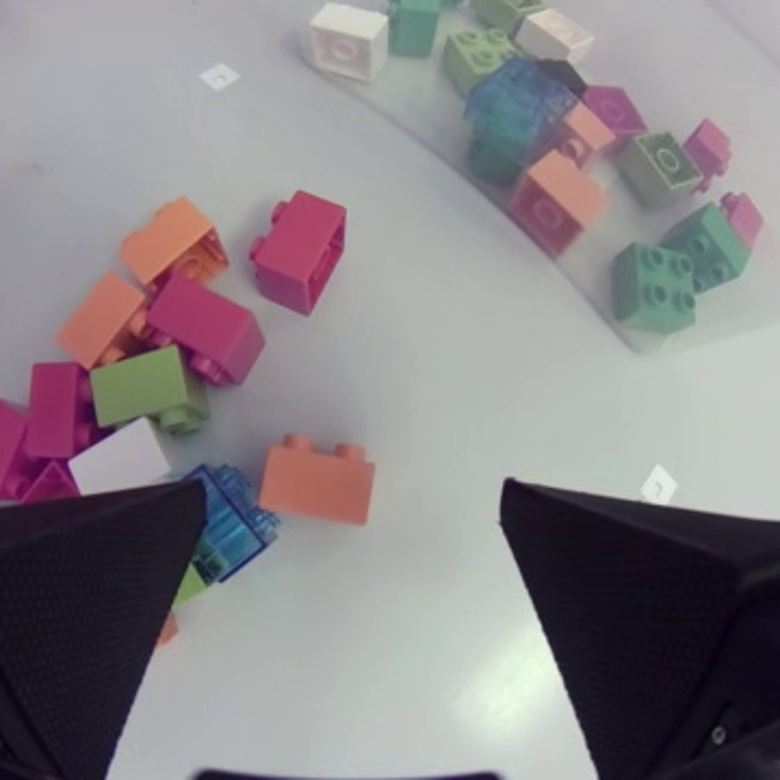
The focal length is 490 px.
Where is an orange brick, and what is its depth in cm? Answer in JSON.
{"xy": [317, 477], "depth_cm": 13.9}
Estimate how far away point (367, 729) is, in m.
0.146
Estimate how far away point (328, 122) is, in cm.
20.8
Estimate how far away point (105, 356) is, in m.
0.146
